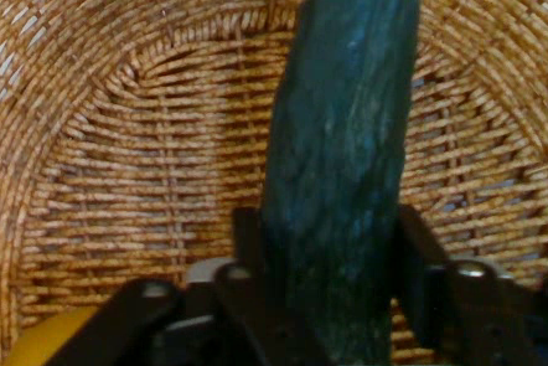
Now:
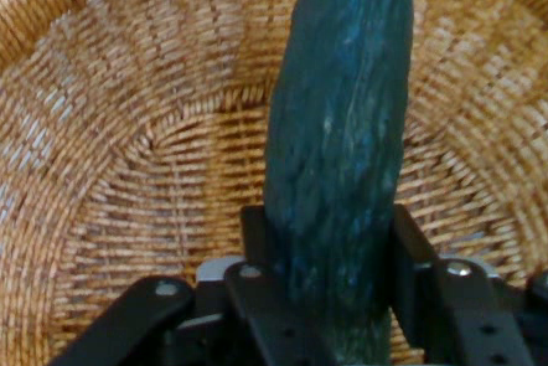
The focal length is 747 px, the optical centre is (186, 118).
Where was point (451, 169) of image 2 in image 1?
[481, 108]
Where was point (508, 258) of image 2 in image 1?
[544, 209]
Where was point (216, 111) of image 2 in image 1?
[212, 38]
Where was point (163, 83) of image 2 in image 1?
[150, 5]
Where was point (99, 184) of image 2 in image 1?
[76, 118]
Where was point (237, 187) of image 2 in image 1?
[235, 125]
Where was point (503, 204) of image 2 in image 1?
[540, 147]
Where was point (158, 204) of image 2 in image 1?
[143, 142]
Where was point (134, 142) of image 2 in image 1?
[117, 71]
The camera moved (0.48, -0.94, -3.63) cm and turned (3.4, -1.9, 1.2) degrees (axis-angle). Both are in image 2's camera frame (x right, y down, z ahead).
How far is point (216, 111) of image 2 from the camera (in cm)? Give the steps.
In image 1: (212, 38)
Lens distortion: small
Corrected for the turn = (212, 38) rotated by (-3.4, 1.9, -1.2) degrees = (235, 82)
Disparity in y = 82 - 111 = -29 px
Pixels from centre = 82 - 118 = -36 px
Depth = (focal length * move down - pixels from centre * move ahead) / disparity = (747 * (-0.94) - (-36) * (-3.63)) / (-29) = (-702.18 - 130.68) / (-29) = -832.86 / (-29) = 28.7 cm
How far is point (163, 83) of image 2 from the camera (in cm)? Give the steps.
In image 1: (150, 5)
Lens distortion: small
Corrected for the turn = (150, 5) rotated by (-3.4, 1.9, -1.2) degrees = (173, 51)
Disparity in y = 51 - 83 = -32 px
Pixels from centre = 51 - 118 = -67 px
Depth = (focal length * move down - pixels from centre * move ahead) / disparity = (747 * (-0.94) - (-67) * (-3.63)) / (-32) = (-702.18 - 243.21) / (-32) = -945.39 / (-32) = 29.5 cm
